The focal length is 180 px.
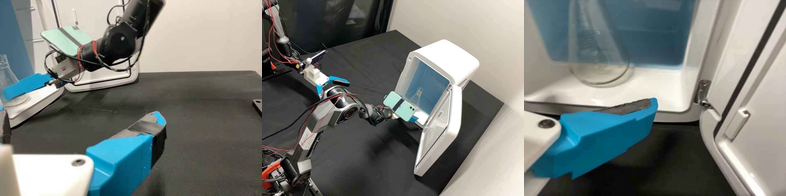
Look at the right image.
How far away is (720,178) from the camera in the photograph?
168mm

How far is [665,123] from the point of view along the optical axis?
0.710 ft

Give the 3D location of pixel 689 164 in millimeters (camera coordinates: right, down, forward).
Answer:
(36, 67, 180)

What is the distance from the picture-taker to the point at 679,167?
0.18m

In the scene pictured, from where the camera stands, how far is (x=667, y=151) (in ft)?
0.63

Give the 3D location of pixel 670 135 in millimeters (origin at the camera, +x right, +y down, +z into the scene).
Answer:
(20, 43, 203)

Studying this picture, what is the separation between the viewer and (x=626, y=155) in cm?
19.2

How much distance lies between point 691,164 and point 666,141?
0.04m

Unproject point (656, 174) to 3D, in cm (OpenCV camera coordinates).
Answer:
(0.3, 7.5, 17.6)

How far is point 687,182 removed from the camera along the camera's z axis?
0.554ft

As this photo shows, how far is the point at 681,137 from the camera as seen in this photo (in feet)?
0.66

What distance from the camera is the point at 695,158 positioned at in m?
0.18

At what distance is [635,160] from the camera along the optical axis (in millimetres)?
187

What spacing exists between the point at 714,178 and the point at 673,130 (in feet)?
0.21

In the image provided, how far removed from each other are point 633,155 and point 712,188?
83 mm
